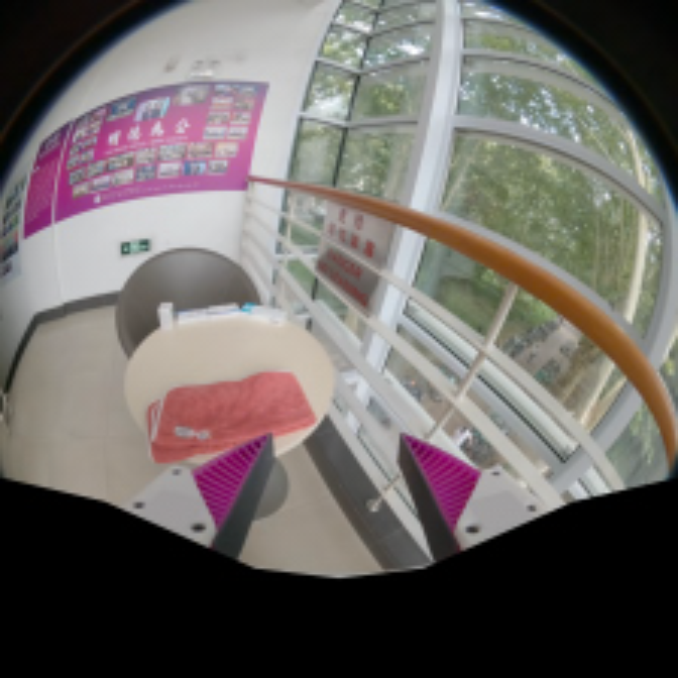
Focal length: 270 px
Question: Which has the larger depth value, the small round table at (289,355) or the curved wooden handrail at (516,267)?
Answer: The small round table.

Question: please estimate depth for the point at (401,531)
Measure in m.
Answer: 0.91m.

Question: Next, the distance between the point at (401,531) and the small round table at (289,355). Measure in m.
Answer: 0.92m.

Question: Which of the point at (301,198) and the point at (128,240) is the camera farther from?
Answer: The point at (301,198).

Question: What's nearer the camera in this picture, the point at (304,364) or the point at (186,219)?
Answer: The point at (304,364).

Question: What's the spatial distance between the point at (304,364) and the curved wooden handrail at (516,267) (m)?
Answer: 0.58m.

